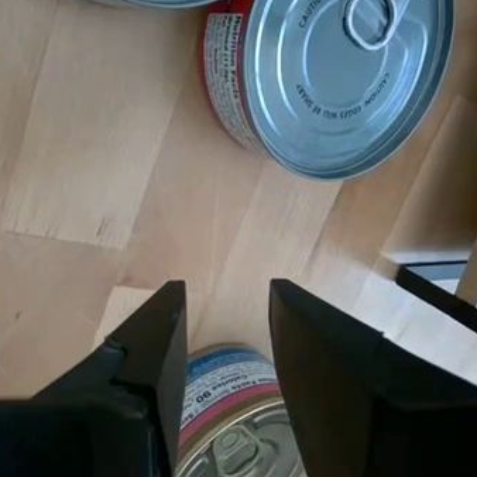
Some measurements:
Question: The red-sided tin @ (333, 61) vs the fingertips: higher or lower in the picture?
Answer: higher

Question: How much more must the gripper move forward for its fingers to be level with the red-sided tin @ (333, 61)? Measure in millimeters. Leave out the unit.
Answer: 64

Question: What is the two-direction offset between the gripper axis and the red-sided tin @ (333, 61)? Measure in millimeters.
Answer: 39 to the right, 53 up

